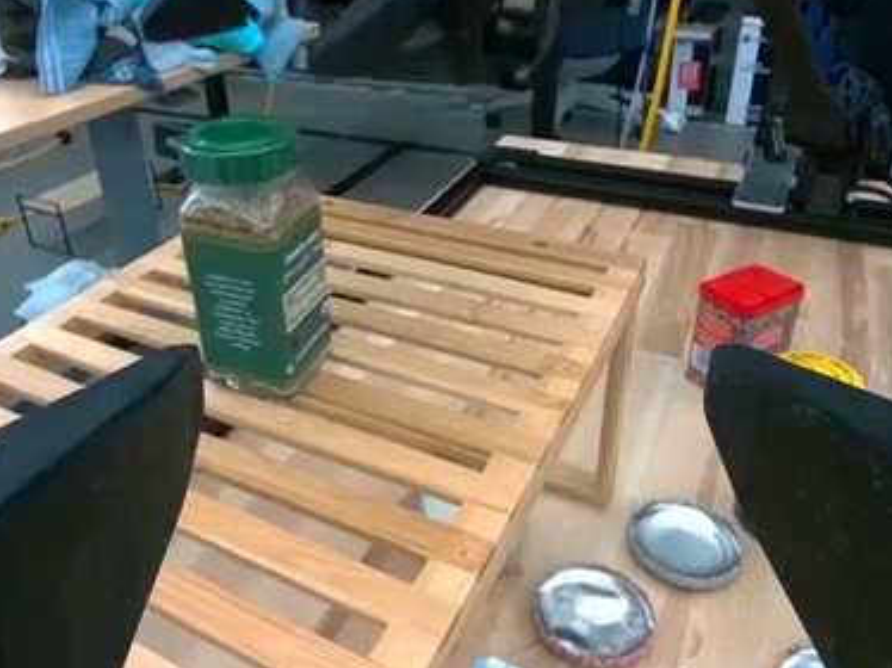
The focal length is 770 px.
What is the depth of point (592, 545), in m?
0.453
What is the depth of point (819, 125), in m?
0.723
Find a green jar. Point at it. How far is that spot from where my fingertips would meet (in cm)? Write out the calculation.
Where the fingertips would meet: pixel (451, 387), depth ≈ 11.0 cm
Green jar: pixel (254, 242), depth ≈ 28.5 cm
Forward = object depth - fingertip depth = 28.5 - 11.0 = 17.5 cm
Right of the fingertips ≈ -5.6 cm
Down from the fingertips ≈ -2.3 cm
Total distance = sqrt(forward^2 + right^2 + down^2) = sqrt(17.5^2 + (-5.6)^2 + (-2.3)^2) = 18.5 cm
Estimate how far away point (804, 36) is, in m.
0.628
